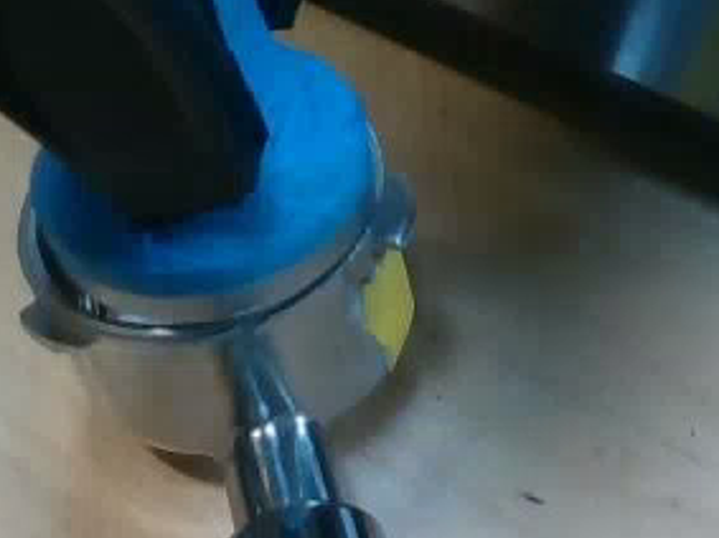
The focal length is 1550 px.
Looking through the camera, pixel column 504, row 526 is about 24.6 cm away.
The depth of pixel column 511, row 191 is 29.0 cm.
Of pixel column 638, row 315 and pixel column 59, row 232, the camera is closer to pixel column 59, row 232.
Seen from the camera, of pixel column 250, row 57 and pixel column 593, row 173 the further one is pixel column 593, row 173.
Relative to the camera, pixel column 603, row 90 sits at a depth of 28.0 cm.
The straight-line distance between pixel column 511, row 191 and pixel column 59, row 232 is 9.9 cm.
